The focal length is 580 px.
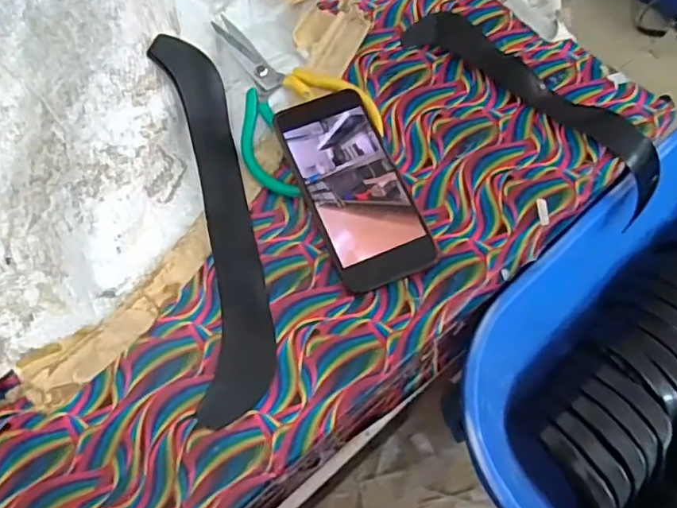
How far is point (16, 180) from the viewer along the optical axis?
45.8 cm

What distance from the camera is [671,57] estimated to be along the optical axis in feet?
4.67

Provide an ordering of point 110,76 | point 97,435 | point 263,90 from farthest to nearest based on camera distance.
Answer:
point 263,90
point 110,76
point 97,435

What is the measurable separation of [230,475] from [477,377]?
7.83 inches

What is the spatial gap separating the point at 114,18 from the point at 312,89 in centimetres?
16.5

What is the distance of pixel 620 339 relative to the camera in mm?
562

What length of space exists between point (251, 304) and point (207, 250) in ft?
0.19

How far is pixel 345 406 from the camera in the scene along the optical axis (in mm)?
404

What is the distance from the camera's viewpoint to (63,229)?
1.419 feet

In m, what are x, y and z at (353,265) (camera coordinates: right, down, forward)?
(0.011, 0.008, 0.432)

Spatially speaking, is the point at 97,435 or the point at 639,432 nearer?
the point at 97,435

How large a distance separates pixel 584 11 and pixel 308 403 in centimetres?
163.4

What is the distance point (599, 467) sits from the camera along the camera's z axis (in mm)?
515

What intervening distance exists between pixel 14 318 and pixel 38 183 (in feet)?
0.34

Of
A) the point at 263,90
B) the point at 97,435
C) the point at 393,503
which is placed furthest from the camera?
the point at 393,503

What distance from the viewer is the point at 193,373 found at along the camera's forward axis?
41.6 centimetres

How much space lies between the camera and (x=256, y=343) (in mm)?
420

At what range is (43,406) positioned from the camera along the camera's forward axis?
1.316 ft

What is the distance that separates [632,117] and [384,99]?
0.21 m

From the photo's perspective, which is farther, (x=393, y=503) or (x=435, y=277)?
(x=393, y=503)

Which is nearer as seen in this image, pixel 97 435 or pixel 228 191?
pixel 97 435

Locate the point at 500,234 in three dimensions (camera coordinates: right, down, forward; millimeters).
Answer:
(125, -16, 451)

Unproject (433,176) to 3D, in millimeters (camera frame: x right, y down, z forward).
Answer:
(78, -65, 477)
